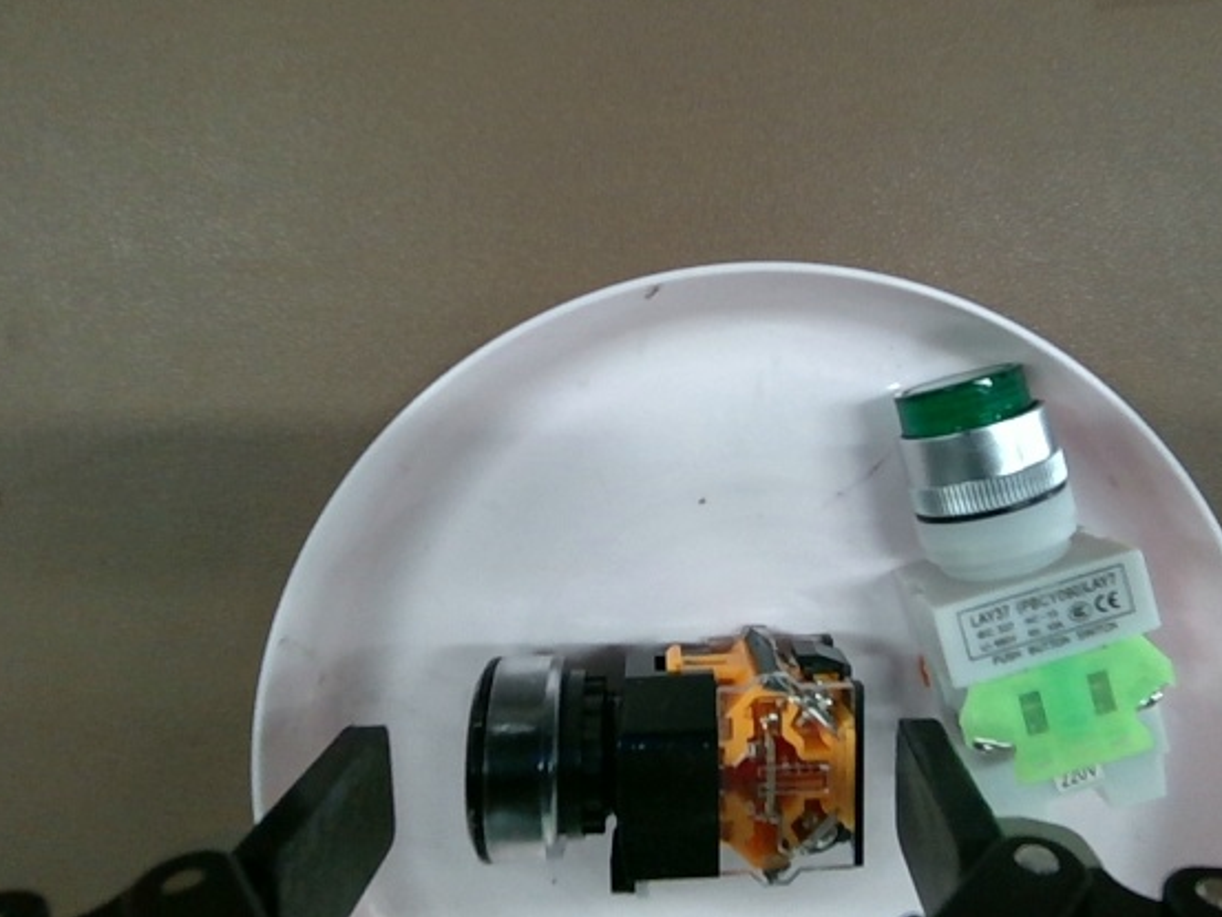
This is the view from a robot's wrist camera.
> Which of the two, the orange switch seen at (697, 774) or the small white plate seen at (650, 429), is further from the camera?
The small white plate
